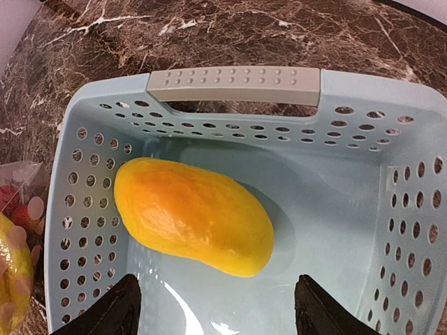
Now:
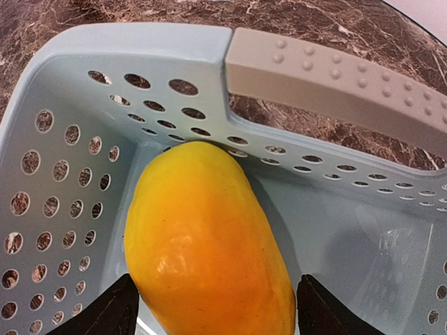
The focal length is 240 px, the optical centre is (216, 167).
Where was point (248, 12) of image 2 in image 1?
[208, 31]
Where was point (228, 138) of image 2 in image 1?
[182, 124]
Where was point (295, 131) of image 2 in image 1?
[246, 112]
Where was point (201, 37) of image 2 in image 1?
[138, 81]
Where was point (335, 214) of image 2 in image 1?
[281, 166]
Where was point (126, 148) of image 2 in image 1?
[136, 144]
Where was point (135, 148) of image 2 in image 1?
[143, 144]
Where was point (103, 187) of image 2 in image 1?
hidden
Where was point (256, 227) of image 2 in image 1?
[201, 173]
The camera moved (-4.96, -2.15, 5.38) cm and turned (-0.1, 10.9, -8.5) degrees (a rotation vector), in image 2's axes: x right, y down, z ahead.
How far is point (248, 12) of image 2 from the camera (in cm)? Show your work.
Same point in image 1: (208, 31)
Lens distortion: too large to triangulate
Depth by eye: about 14.6 cm
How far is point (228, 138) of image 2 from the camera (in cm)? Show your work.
Same point in image 1: (182, 124)
Lens distortion: small
Without the rotation = (182, 124) rotated by (0.1, -10.9, 8.5) degrees = (141, 113)
Shift in x = 141 - 228 = -87 px
Pixels from centre = 141 - 216 = -75 px
Depth = (focal length * move right - pixels from centre * move ahead) / shift = (240 * (-4.96) - (-75) * 5.38) / (-87) = (-1190.4 - (-403.5)) / (-87) = -786.9 / (-87) = 9.0 cm
